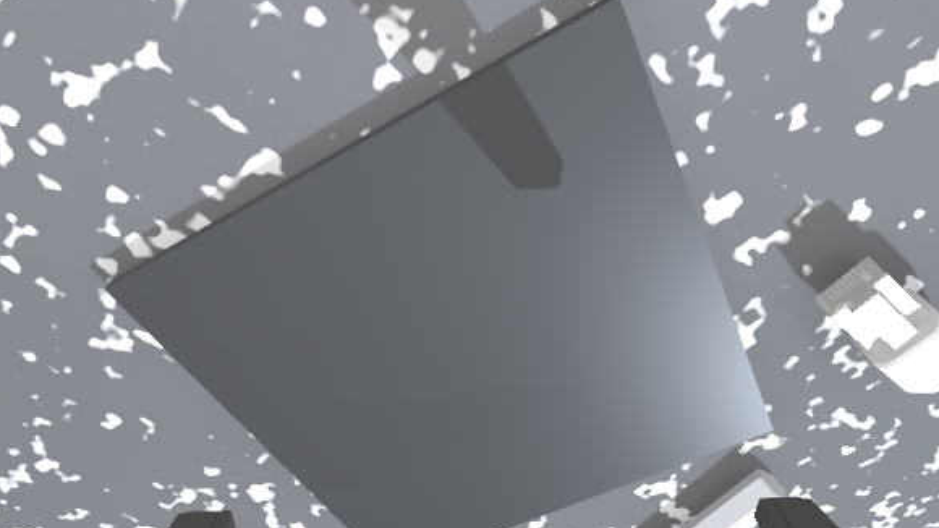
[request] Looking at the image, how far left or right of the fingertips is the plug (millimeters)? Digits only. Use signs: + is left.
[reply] -75
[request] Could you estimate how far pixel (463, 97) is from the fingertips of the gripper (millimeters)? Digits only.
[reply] 64
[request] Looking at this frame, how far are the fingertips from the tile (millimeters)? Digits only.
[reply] 41
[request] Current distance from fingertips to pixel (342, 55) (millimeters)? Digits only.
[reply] 74
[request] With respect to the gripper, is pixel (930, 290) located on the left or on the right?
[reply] right
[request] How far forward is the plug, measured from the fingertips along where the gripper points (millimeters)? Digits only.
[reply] 29
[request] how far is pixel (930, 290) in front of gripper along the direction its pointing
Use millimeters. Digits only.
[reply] 42
